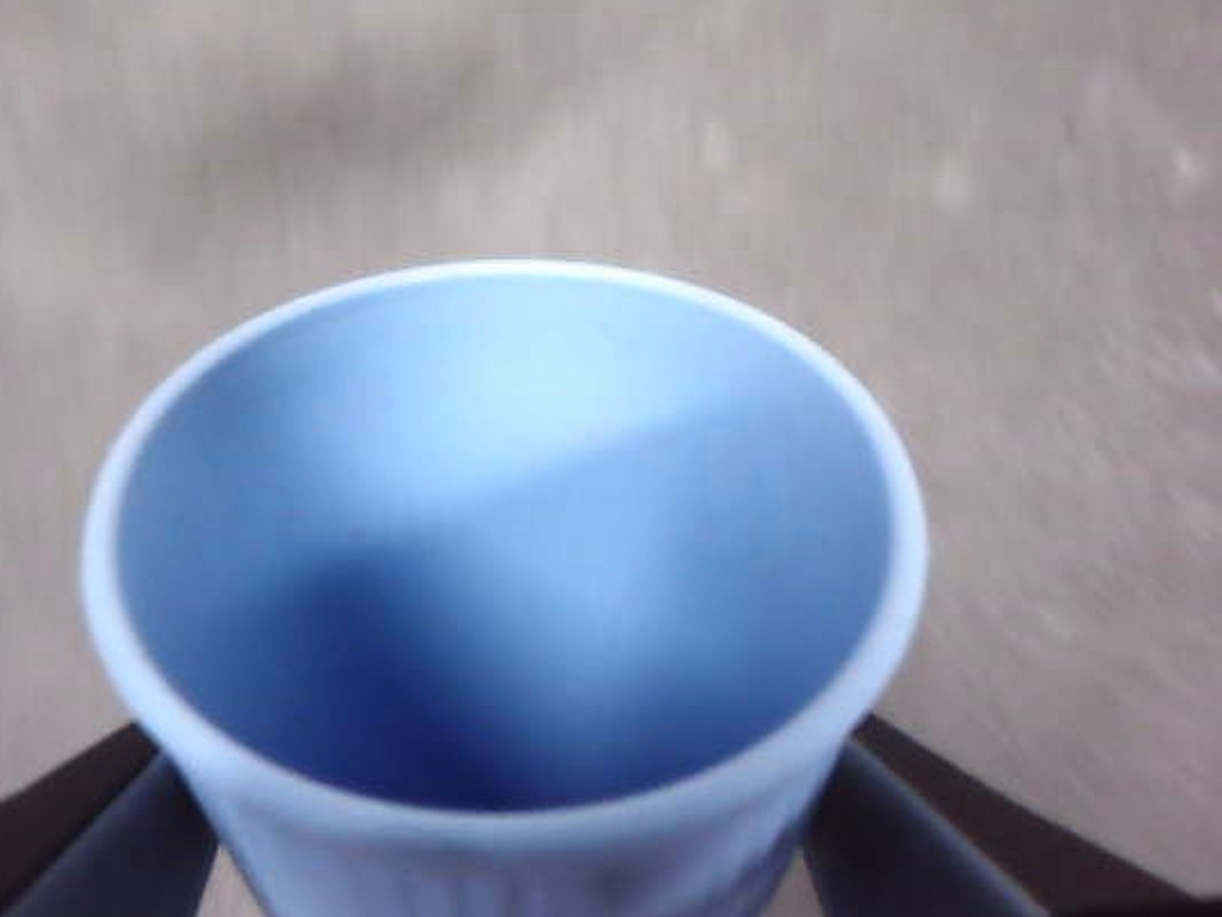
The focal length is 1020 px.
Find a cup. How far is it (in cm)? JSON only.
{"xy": [506, 574], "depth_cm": 13.8}
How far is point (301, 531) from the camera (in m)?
0.121
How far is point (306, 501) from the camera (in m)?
0.120
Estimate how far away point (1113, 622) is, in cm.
24.8
